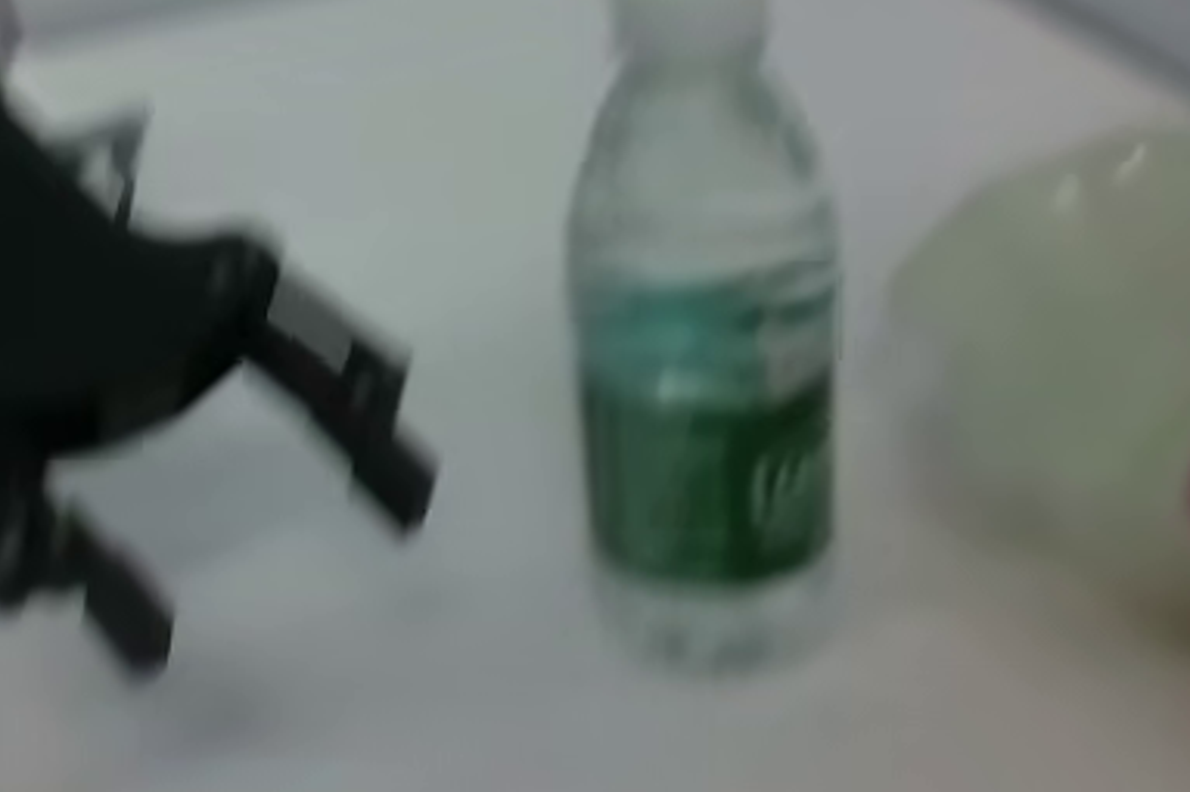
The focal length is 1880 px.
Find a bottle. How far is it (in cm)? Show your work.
Pixel: (703, 240)
Endpoints: (573, 307), (834, 307)
Size in the image = 834 − 573 = 261 px
Real size ≈ 5.8 cm
Distance = focal length × real size ÷ size in the image = 1880 × 5.8 ÷ 261 = 41.8 cm
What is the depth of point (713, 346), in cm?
40.9
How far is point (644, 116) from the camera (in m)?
0.398
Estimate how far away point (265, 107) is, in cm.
72.7
